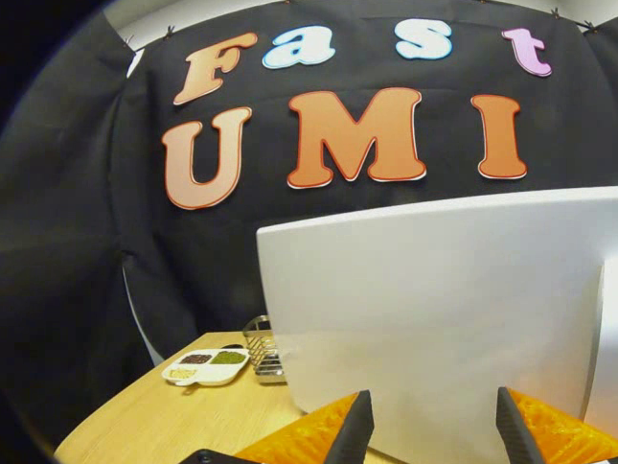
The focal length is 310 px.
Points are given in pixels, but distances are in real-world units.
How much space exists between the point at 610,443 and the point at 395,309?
0.16m

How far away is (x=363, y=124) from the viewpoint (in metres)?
0.85

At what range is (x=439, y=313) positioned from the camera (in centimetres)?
16.2

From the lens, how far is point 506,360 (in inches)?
4.93

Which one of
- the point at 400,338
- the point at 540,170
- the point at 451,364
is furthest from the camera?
the point at 540,170

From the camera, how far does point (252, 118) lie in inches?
35.71

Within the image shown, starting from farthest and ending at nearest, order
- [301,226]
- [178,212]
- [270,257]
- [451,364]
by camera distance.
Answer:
1. [178,212]
2. [270,257]
3. [301,226]
4. [451,364]

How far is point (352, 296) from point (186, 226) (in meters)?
0.87

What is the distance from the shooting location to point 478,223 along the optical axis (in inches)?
5.54

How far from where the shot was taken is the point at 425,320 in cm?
17.1

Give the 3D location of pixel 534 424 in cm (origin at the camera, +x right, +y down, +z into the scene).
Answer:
(8.1, 8.9, 7.4)

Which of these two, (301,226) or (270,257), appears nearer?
(301,226)

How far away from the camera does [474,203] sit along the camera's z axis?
143 mm

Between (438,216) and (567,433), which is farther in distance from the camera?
(438,216)

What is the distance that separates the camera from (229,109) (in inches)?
36.35

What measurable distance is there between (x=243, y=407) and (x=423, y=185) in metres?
0.76

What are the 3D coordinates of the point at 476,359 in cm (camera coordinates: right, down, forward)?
(9.1, 8.4, 14.1)

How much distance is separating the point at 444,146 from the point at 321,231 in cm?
73.5

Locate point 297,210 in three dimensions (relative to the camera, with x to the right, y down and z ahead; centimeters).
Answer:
(-3.6, -7.1, 90.0)

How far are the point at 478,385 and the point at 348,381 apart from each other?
13.5 cm

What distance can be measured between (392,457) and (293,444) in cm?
23.9

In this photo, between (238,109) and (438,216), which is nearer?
(438,216)

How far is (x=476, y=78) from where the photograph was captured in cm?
80.1
